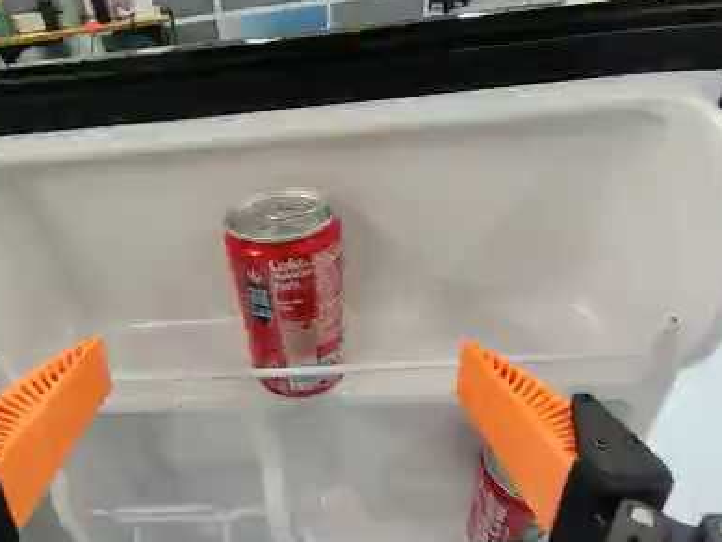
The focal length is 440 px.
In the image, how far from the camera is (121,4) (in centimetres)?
235.3

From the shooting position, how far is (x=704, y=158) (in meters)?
0.210

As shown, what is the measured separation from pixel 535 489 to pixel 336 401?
0.126 meters

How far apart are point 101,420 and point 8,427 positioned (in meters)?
0.199

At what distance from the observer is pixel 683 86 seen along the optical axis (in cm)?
22.1

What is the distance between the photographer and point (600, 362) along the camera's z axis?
246 millimetres

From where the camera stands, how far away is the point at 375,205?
0.829 feet

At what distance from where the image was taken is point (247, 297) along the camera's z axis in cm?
21.0

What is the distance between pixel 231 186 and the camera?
235 millimetres

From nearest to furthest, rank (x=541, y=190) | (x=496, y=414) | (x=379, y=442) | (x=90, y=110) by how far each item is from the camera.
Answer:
(x=496, y=414), (x=90, y=110), (x=541, y=190), (x=379, y=442)

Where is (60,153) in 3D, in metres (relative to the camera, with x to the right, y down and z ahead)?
(-0.154, -0.060, 0.204)

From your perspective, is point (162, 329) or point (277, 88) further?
point (162, 329)

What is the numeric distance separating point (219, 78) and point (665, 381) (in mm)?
270

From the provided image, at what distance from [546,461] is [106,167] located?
0.769 feet

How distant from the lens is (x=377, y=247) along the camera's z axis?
270mm

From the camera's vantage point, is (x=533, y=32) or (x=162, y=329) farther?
(x=162, y=329)

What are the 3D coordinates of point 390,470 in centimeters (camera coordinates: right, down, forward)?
(2.2, 16.5, 38.6)

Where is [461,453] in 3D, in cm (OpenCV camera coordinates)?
(7.5, 14.3, 37.3)

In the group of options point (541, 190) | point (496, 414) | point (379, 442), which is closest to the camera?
point (496, 414)

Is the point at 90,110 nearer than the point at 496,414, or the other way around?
the point at 496,414

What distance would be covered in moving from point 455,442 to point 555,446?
0.820ft

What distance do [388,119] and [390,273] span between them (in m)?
0.099

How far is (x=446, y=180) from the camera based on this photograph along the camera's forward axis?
0.248m
